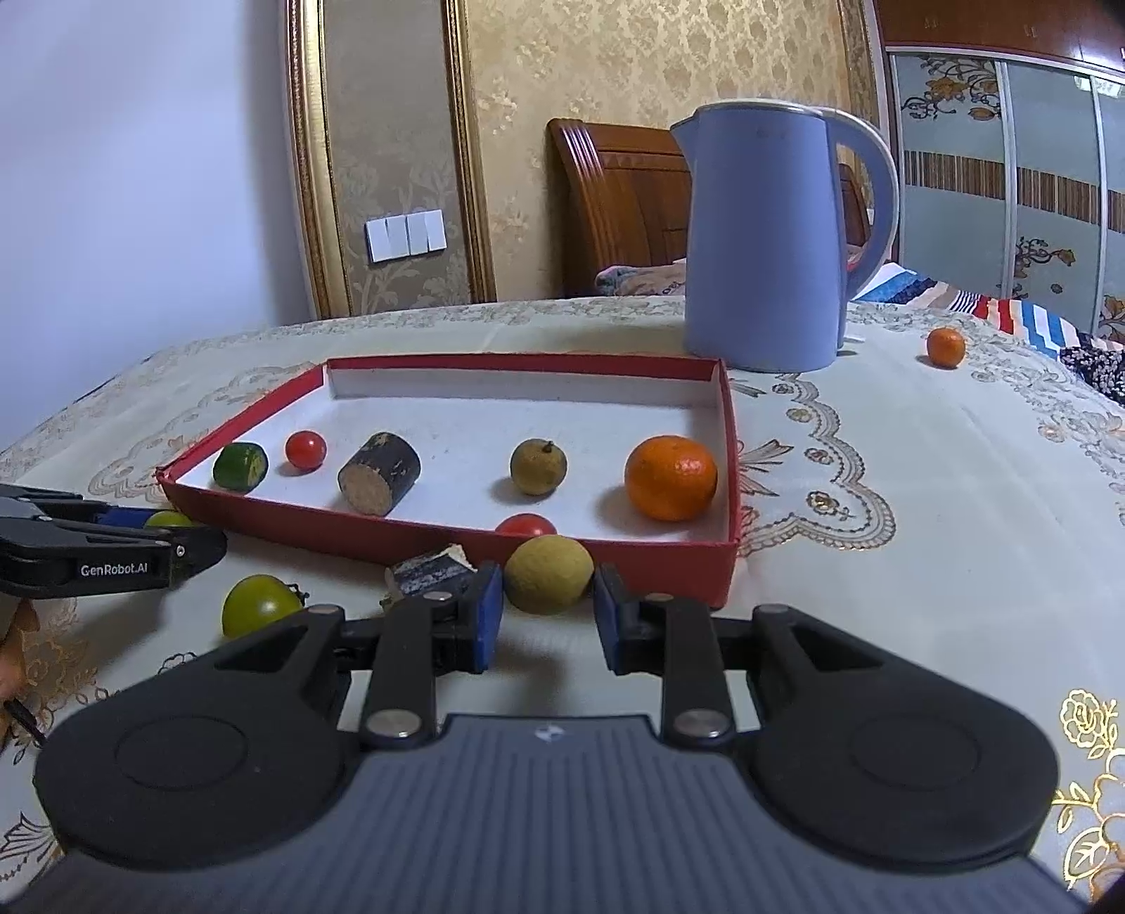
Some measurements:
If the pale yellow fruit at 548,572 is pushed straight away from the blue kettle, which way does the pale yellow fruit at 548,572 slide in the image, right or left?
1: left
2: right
1
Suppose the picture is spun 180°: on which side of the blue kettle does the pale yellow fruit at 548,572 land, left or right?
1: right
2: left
1
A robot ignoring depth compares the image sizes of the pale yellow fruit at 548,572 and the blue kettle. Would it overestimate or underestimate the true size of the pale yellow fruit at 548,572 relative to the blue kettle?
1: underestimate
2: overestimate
2
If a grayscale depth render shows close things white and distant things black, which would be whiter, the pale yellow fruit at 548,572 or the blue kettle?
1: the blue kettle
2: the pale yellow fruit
2
